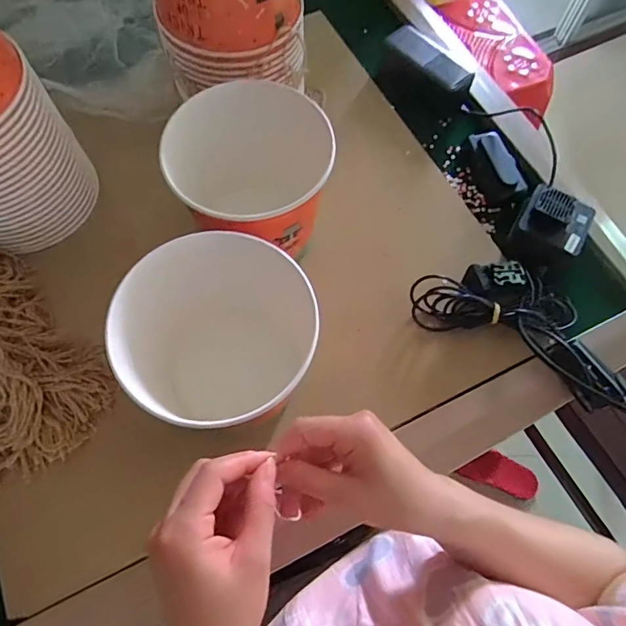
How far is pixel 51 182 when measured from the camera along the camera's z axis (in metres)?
0.49

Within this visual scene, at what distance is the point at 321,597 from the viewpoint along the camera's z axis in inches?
15.67

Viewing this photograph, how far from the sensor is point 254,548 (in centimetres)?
25.7

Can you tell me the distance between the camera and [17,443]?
0.42m

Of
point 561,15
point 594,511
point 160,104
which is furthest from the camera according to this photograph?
point 561,15

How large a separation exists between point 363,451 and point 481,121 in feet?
1.78

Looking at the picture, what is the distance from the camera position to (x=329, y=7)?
2.429 ft

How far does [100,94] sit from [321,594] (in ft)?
1.97

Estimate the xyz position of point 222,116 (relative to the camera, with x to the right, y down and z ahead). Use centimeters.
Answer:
(-9.2, -20.0, 46.8)

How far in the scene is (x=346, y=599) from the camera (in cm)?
39.1

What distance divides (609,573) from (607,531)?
749 mm

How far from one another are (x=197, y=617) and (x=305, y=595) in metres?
0.19

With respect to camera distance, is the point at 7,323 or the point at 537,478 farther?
the point at 537,478

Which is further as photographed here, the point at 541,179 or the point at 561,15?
the point at 561,15

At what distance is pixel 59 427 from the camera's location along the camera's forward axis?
442mm

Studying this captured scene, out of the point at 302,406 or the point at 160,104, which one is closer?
the point at 302,406

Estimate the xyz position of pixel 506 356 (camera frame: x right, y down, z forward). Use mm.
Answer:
(191, 43, 456)

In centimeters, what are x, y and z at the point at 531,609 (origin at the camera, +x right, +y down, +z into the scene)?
(13.5, 18.3, 28.4)

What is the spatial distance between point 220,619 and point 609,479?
2.775 ft

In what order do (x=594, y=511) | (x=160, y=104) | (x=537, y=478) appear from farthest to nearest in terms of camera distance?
(x=537, y=478)
(x=594, y=511)
(x=160, y=104)

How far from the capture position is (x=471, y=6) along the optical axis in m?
1.01

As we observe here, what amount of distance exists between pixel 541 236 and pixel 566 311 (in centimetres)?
8.8

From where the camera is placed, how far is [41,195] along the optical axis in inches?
19.40
